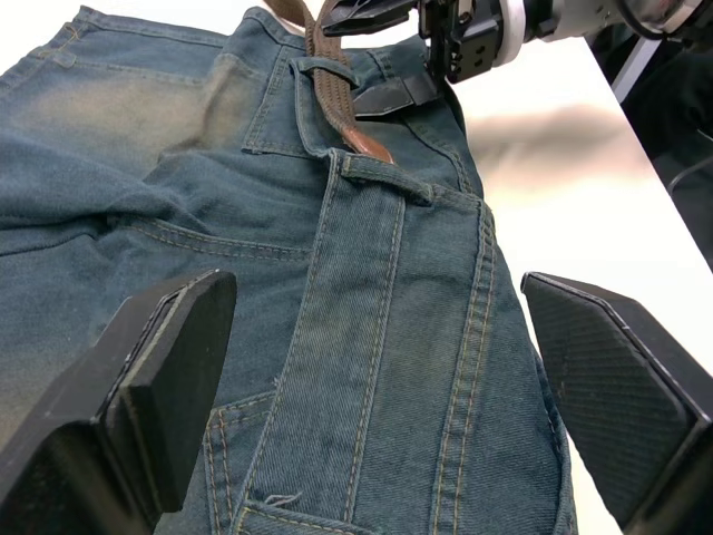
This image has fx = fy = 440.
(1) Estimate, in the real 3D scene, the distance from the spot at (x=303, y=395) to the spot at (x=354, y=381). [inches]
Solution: 1.0 inches.
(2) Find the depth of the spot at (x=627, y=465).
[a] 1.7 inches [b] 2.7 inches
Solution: b
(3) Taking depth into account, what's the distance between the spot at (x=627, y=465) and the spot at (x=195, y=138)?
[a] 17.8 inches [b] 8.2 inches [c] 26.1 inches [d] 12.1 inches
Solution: d
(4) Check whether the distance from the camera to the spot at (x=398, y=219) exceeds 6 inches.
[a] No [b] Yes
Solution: b
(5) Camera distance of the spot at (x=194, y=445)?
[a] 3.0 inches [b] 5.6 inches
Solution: a
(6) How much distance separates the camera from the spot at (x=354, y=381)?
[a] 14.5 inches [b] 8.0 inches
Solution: b
